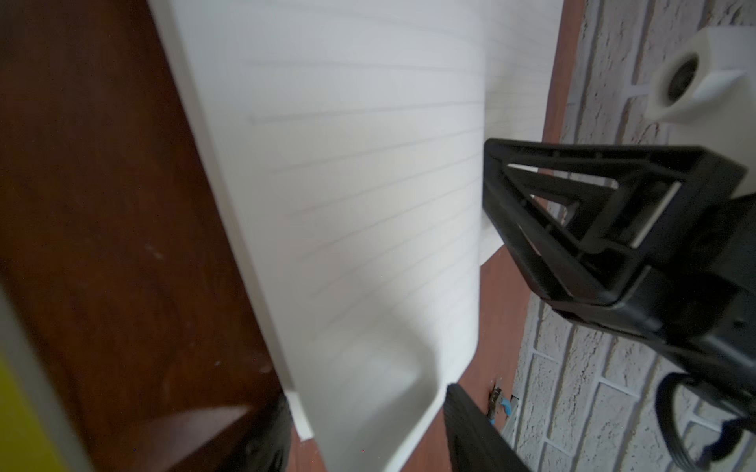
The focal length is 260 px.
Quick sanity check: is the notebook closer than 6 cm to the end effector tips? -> Nope
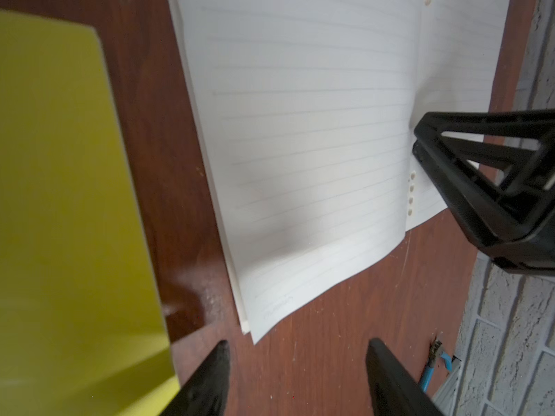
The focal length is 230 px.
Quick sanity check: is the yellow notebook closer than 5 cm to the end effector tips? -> Nope
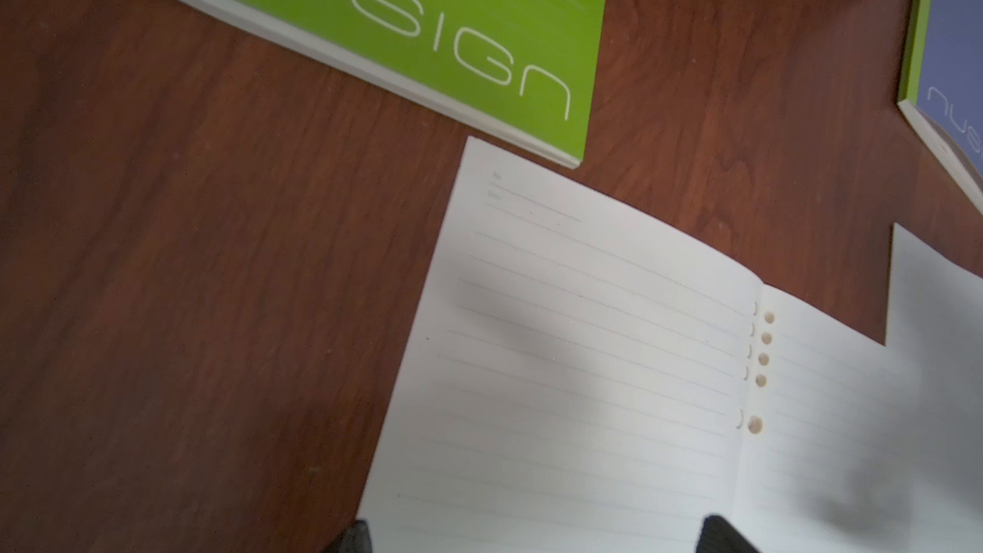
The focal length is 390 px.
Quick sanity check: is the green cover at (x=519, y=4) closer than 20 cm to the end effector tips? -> Yep
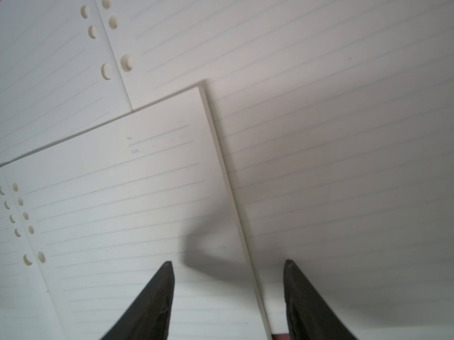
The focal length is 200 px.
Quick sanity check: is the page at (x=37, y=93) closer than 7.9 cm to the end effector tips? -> Nope
